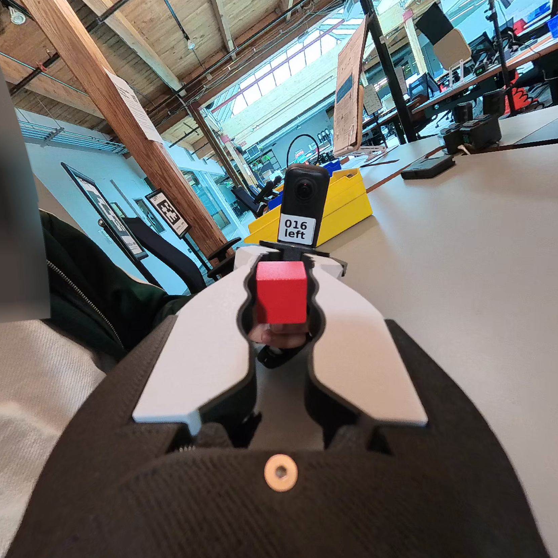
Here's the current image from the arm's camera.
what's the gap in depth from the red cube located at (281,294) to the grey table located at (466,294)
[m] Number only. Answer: 0.115
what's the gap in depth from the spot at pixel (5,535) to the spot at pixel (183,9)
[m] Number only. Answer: 3.674
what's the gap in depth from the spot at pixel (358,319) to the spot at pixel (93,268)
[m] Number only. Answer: 0.257
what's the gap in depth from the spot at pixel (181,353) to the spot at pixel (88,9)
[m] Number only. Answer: 2.852
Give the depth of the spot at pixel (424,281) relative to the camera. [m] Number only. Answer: 0.297
